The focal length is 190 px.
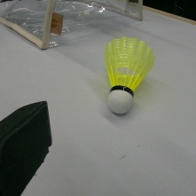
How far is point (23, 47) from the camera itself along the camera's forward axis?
33.5cm

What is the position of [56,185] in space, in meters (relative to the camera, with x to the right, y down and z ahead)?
(-0.031, 0.067, 0.152)

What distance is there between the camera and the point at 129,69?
206 millimetres

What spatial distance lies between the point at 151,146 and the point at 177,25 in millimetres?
345

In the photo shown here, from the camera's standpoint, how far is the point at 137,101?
222mm

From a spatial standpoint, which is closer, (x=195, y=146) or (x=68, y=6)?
(x=195, y=146)

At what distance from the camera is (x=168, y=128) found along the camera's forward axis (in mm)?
189

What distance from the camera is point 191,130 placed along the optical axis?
18.4 centimetres

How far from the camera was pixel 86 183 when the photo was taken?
15.2 centimetres

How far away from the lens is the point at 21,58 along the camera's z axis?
0.999 ft

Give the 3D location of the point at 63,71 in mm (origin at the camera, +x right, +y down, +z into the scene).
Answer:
(-46, -37, 276)

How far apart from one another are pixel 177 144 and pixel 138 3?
366mm

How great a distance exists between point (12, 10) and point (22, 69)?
0.816ft

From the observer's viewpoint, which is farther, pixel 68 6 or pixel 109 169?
pixel 68 6

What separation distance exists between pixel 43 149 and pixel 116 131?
115 millimetres

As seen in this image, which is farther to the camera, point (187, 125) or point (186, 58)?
point (186, 58)

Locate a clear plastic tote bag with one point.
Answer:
(68, 8)

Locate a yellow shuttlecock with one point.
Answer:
[128, 69]

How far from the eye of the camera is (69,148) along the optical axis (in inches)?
7.00
